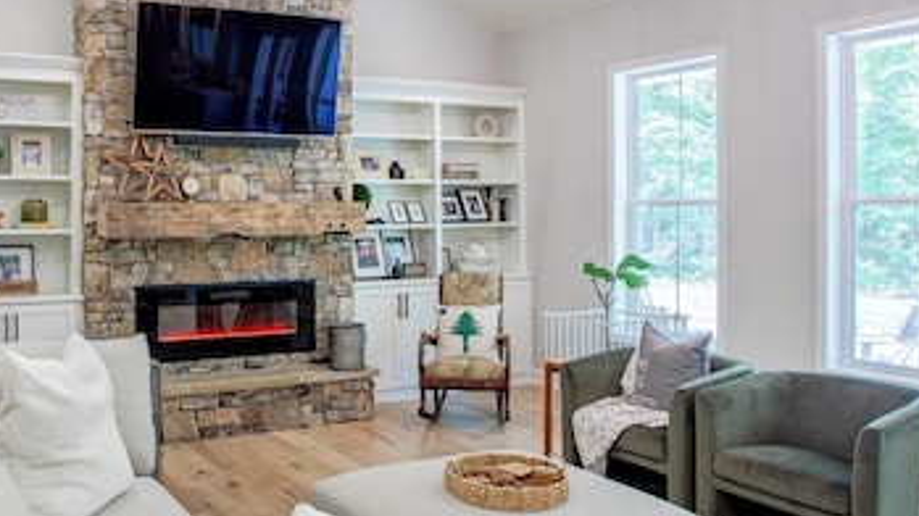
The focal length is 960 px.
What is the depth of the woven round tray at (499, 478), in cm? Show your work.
Edges: (443, 478), (568, 485)
Real size ≈ 38.2 cm
Size in the image = sqrt((568 - 443)^2 + (485 - 478)^2) = 125 px
Depth = focal length * real size / size in the image = 960 * 38.2 / 125 = 293.4 cm
